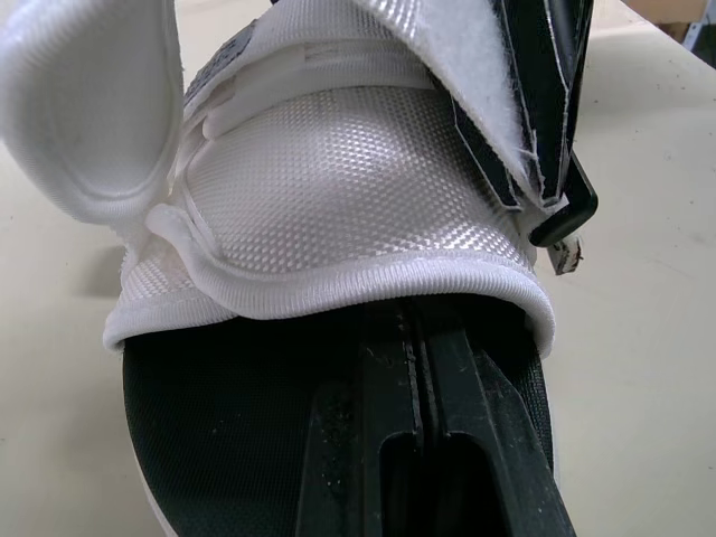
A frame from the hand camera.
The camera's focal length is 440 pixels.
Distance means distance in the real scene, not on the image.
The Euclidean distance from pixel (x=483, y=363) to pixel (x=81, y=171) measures 7.0 cm.
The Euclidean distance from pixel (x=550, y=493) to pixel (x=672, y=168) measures 15.5 cm.
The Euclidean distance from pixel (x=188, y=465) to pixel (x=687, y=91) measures 24.4 cm.
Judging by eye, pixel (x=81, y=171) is 6.9 cm from the camera.
